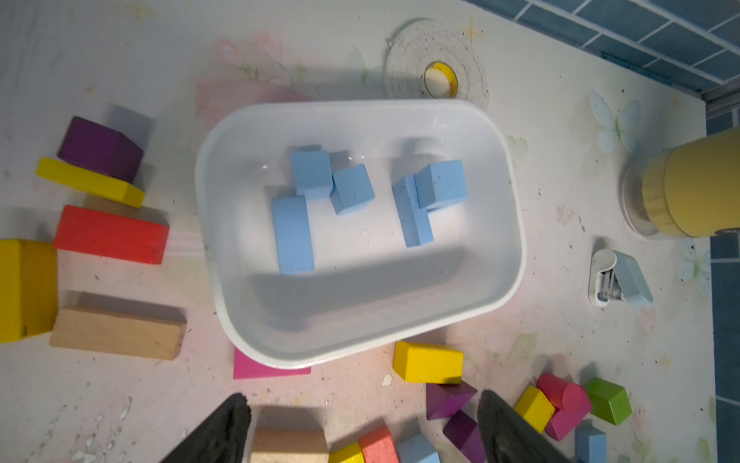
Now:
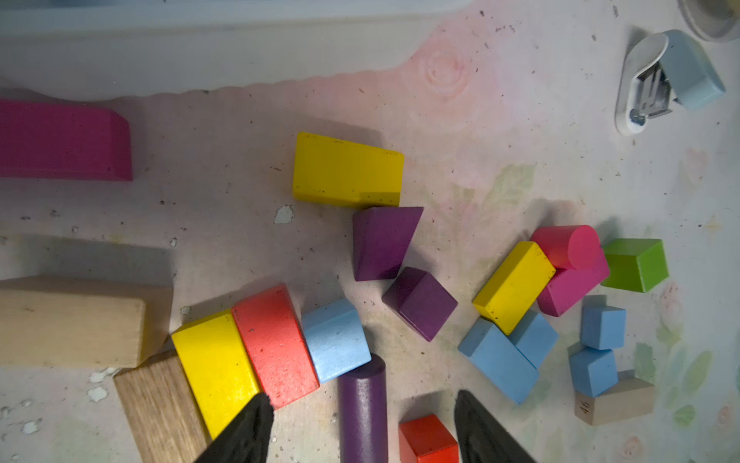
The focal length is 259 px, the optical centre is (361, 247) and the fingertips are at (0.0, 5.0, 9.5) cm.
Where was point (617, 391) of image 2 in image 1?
out of view
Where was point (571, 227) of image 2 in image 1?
[564, 381]
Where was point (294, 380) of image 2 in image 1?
out of view
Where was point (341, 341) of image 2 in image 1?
[422, 460]
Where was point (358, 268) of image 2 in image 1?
[430, 414]
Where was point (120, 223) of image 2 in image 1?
[300, 394]
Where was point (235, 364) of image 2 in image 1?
out of view
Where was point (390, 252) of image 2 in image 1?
[451, 408]
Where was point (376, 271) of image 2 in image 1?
[441, 416]
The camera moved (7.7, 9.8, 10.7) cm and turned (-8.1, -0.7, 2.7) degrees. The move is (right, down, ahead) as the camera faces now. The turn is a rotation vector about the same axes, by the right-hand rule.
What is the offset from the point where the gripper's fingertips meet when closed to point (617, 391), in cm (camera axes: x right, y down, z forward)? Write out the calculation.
Same point in image 1: out of view, so can't triangulate
Depth by eye ≈ 22.4 cm
Right of the camera ≈ 22.3 cm
Down from the camera ≈ 11.6 cm
Offset = (right, down, depth) − fingertips = (22.3, 11.6, 22.4) − (0.0, 5.0, 9.5) = (22.3, 6.6, 12.9) cm
Between the fingers? no
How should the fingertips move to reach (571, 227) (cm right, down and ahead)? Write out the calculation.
Same point in image 1: (564, 381)
Lens distortion: small, but non-square pixels can throw off triangulation
Depth by eye ≈ 18.1 cm
Right of the camera = (x − centre x) × depth ÷ focal length = (571 − 361) × 18.1 ÷ 259 = 14.7 cm
Down from the camera = (y − centre y) × depth ÷ focal length = (227 − 247) × 18.1 ÷ 259 = -1.4 cm
Offset = (right, down, depth) − fingertips = (14.7, -1.4, 18.1) − (0.0, 5.0, 9.5) = (14.7, -6.4, 8.6) cm
Between the fingers? no
